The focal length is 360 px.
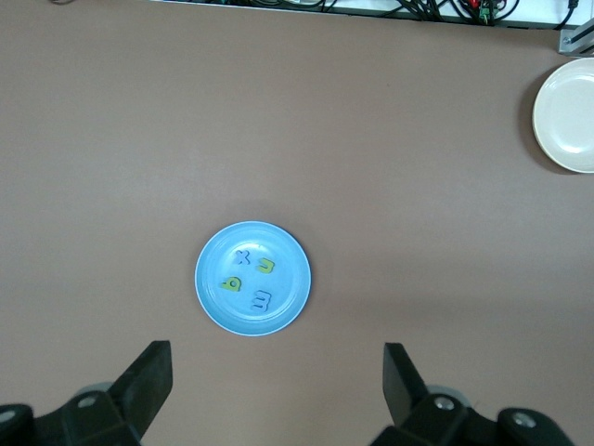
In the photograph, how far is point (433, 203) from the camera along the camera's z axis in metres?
0.65

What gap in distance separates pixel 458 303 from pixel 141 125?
654 millimetres

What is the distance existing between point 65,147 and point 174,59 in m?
0.25

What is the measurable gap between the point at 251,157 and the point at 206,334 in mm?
328

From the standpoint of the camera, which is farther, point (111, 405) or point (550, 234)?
point (550, 234)

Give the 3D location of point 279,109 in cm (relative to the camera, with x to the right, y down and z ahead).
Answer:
(-3.6, -21.0, 64.0)

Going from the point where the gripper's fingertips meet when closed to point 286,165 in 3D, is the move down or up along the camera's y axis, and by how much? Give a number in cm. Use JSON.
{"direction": "up", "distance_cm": 17.1}

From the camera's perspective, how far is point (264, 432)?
0.65m

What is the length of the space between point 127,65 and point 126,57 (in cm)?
1.5

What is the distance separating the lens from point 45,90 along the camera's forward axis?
632 mm

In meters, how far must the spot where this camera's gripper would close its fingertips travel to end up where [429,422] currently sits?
0.08

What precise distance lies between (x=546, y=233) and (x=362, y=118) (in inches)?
15.60

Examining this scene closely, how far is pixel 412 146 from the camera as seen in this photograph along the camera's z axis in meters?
0.65

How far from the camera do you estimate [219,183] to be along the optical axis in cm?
64.1

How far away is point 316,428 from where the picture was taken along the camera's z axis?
651 mm

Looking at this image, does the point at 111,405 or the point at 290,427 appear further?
the point at 290,427

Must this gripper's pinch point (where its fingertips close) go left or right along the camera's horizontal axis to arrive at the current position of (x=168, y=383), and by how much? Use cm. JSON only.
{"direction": "left", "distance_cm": 4.5}

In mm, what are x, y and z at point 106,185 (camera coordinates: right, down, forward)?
(-345, -74, 637)

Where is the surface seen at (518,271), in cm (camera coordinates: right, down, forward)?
(39.9, 8.2, 65.2)

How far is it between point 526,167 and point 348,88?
1.163ft

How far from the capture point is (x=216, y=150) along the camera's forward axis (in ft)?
2.10

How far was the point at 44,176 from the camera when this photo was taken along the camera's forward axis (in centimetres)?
63.5

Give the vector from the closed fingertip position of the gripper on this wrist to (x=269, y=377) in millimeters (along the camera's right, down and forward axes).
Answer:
(-45, 210, 484)

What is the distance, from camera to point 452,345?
2.140ft

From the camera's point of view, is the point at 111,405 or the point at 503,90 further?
the point at 503,90
